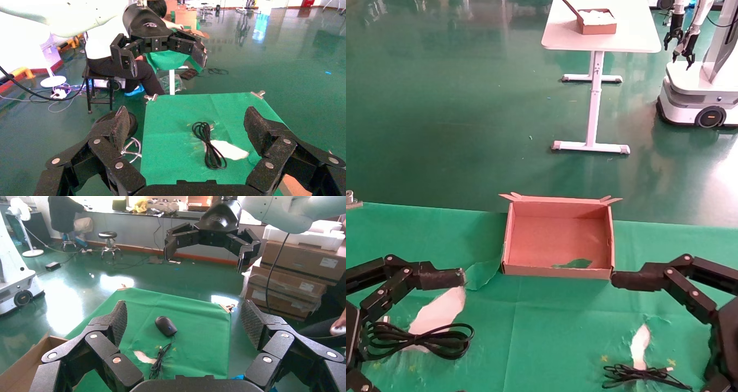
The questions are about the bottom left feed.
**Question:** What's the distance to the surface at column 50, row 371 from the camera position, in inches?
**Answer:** 3.2 in

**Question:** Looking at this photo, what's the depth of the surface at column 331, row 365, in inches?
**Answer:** 3.3 in

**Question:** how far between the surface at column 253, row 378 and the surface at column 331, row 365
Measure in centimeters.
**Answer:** 4.1 cm

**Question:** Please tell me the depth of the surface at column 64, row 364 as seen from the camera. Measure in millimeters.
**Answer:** 90 mm

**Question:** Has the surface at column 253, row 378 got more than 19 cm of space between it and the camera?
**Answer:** no

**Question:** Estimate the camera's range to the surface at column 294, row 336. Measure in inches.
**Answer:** 4.2 in

